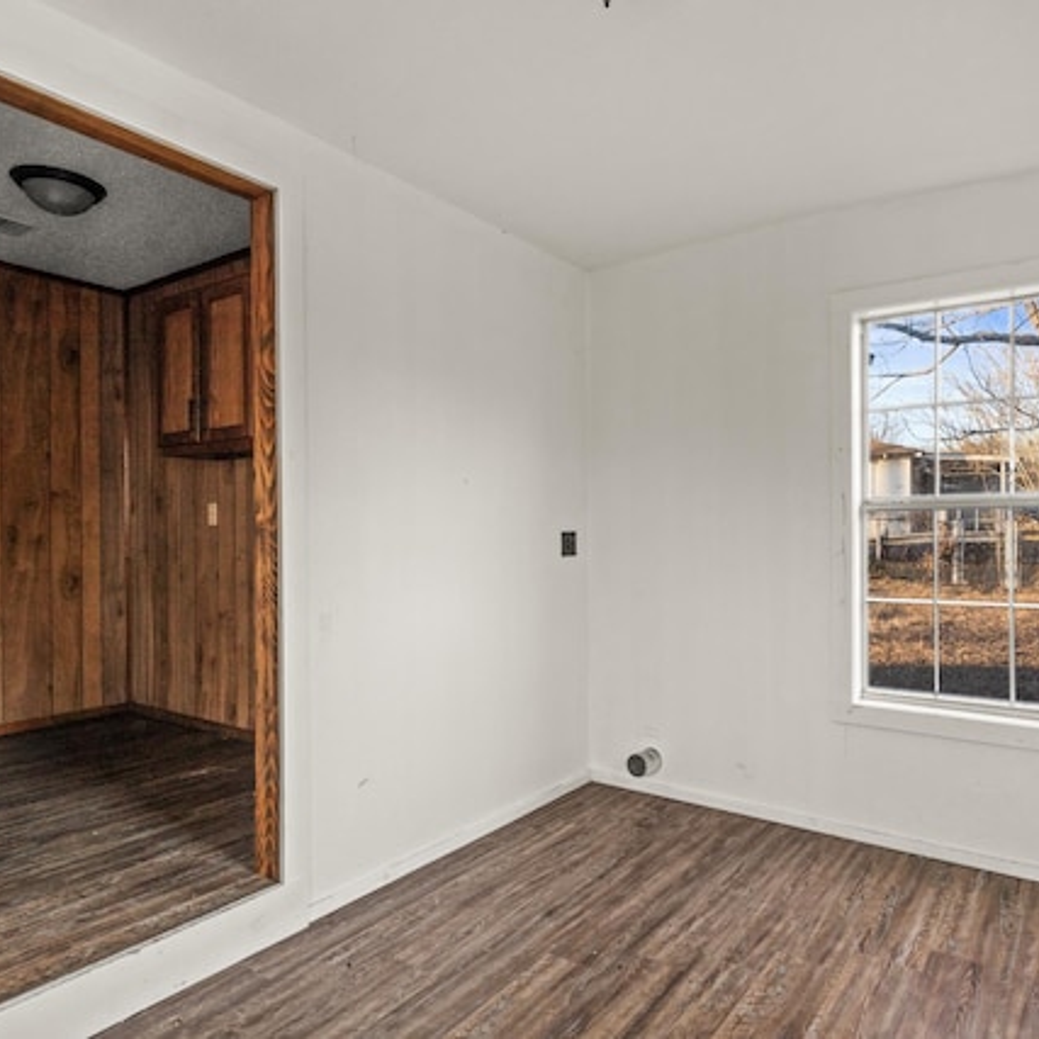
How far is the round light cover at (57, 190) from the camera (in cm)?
328.3
